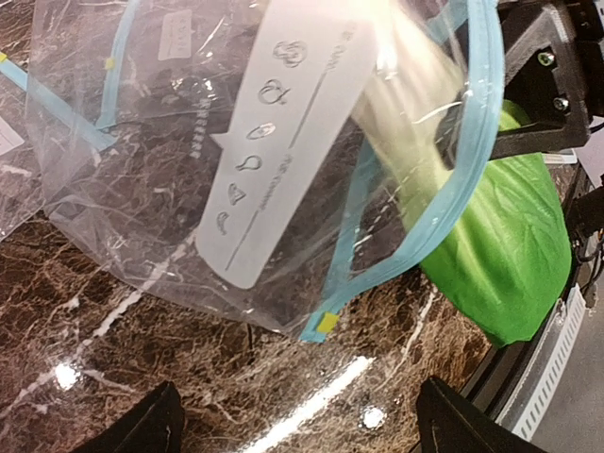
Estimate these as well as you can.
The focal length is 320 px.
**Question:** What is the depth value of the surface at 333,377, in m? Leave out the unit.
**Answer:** 0.196

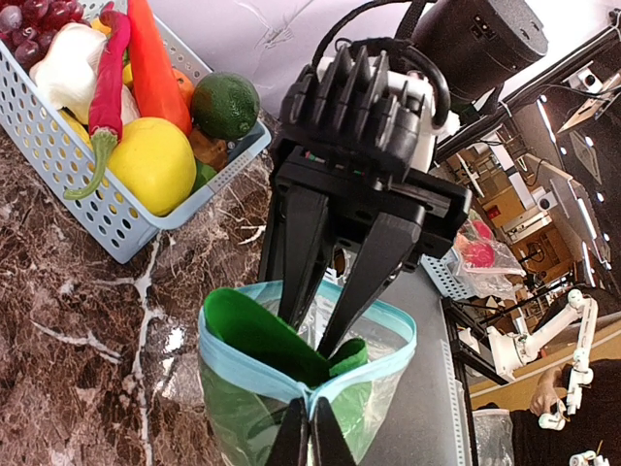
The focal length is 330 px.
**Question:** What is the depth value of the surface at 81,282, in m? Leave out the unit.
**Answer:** 0.214

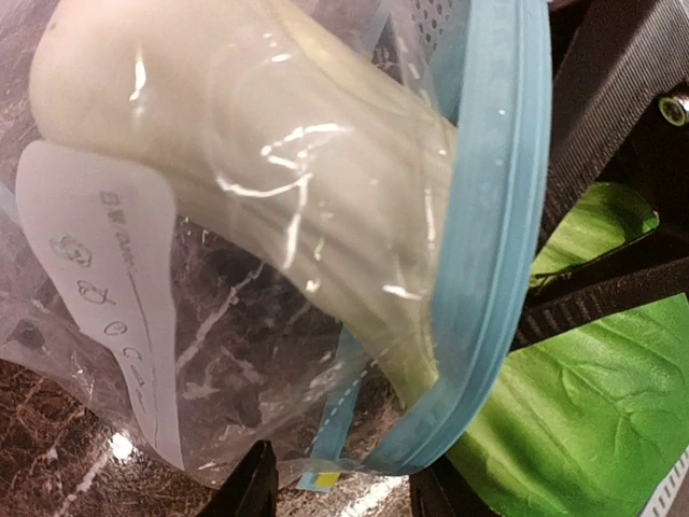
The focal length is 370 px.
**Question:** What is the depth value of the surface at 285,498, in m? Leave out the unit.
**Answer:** 0.155

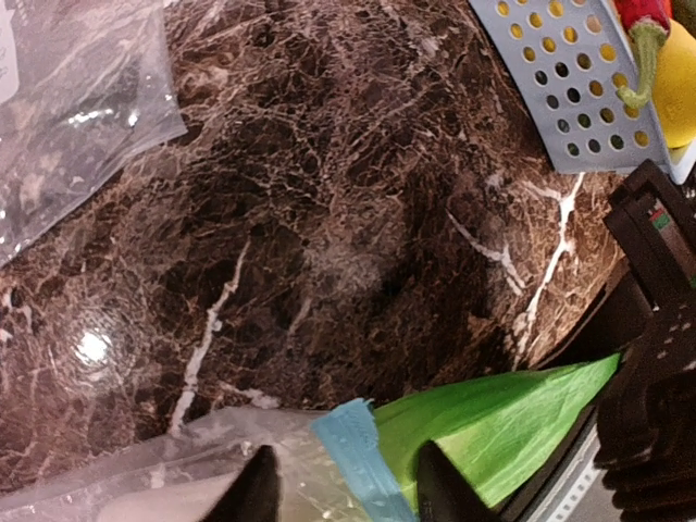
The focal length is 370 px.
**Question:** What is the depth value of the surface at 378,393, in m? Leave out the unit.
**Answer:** 0.173

